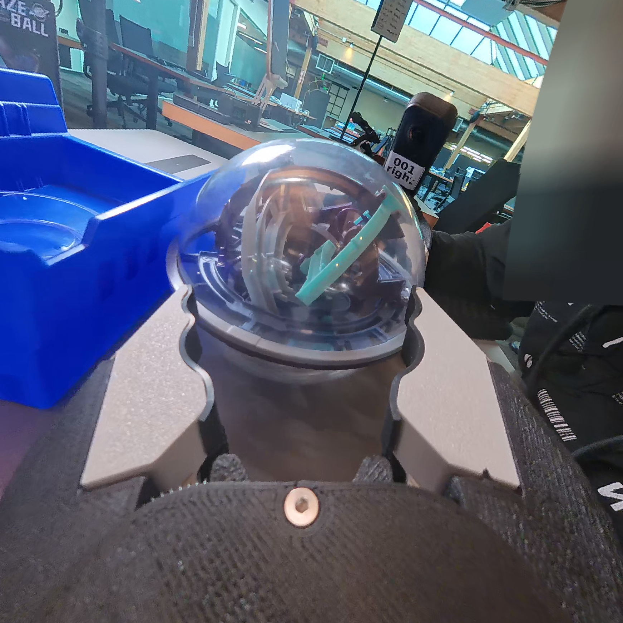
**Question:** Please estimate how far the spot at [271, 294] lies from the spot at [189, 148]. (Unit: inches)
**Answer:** 28.8

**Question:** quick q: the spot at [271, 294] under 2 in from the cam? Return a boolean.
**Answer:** false

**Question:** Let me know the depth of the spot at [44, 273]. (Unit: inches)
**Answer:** 3.8

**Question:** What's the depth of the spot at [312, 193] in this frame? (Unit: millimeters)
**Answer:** 129

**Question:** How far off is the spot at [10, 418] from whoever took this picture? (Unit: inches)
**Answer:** 5.3

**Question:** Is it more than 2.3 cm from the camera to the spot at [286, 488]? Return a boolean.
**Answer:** true

